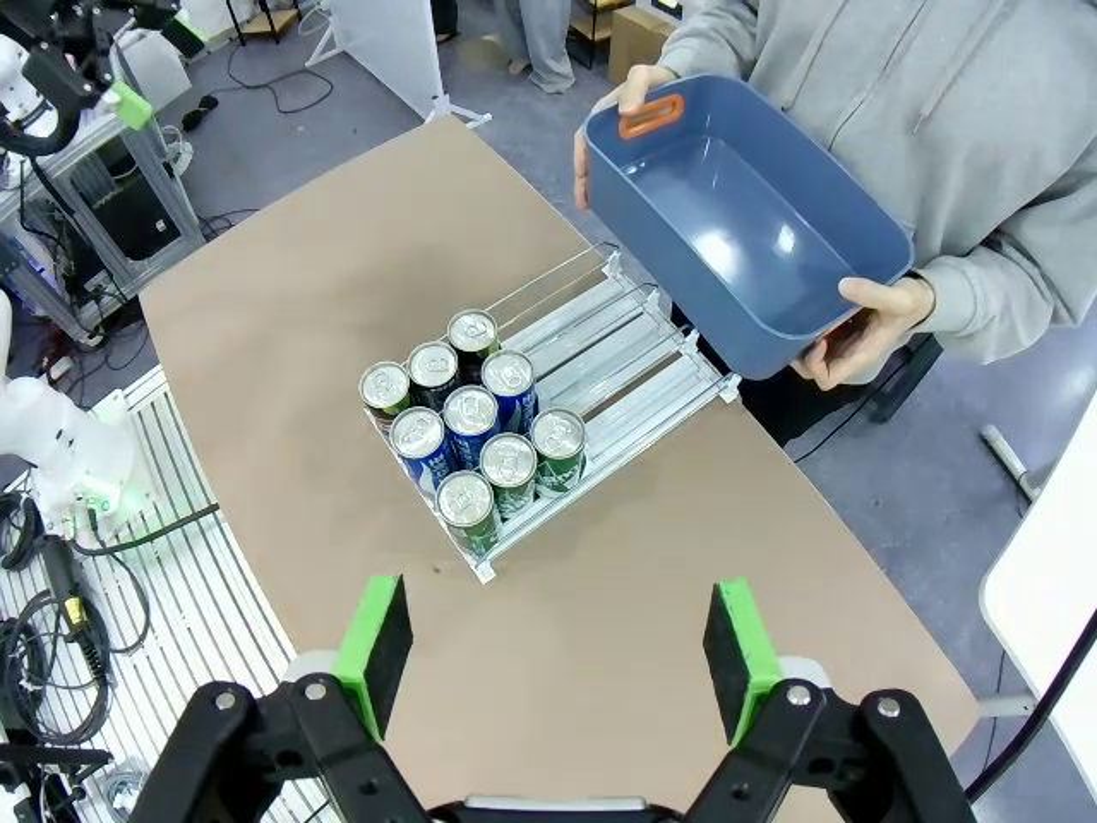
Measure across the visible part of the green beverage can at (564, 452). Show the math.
Physical size: about 4.2 cm
Opposite edges: (537, 452), (583, 452)
Size in the image = 583 - 537 = 46 px
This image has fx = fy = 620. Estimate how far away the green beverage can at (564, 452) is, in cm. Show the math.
Depth = focal length * physical size / size in the image = 620 * 4.2 / 46 = 56.6 cm
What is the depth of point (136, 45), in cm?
189.2
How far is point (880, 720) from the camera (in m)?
0.084
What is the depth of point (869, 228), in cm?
49.5
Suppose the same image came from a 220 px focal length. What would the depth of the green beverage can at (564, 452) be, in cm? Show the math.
Depth = focal length * physical size / size in the image = 220 * 4.2 / 46 = 20.1 cm
